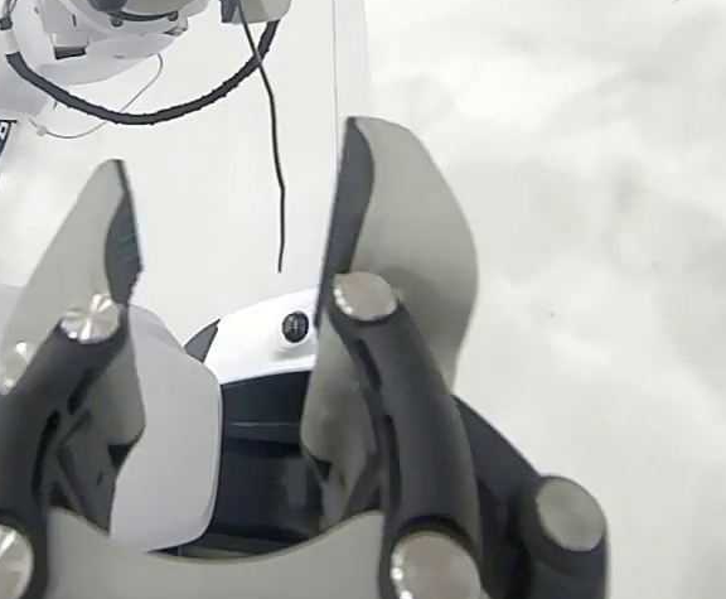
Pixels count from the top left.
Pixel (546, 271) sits 12.2 inches from the camera.
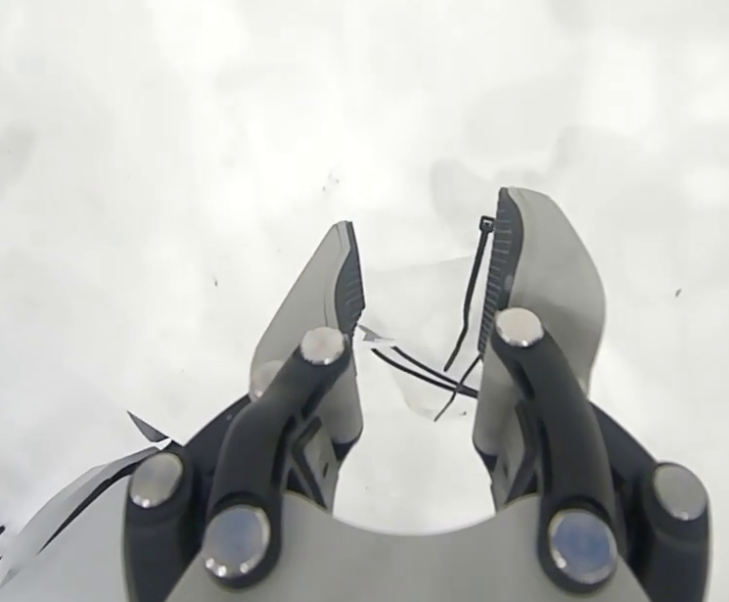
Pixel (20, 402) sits 92.0 inches from the camera.
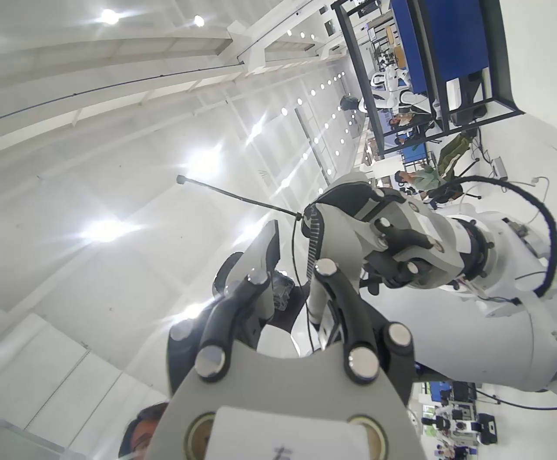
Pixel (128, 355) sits 152.4 inches from the camera.
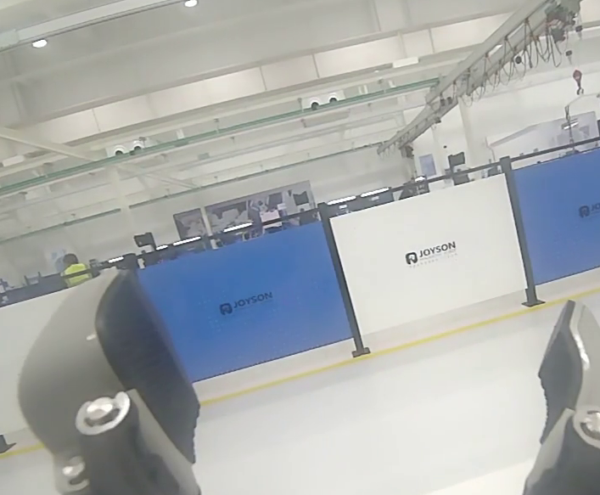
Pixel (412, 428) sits 75.6 inches from the camera.
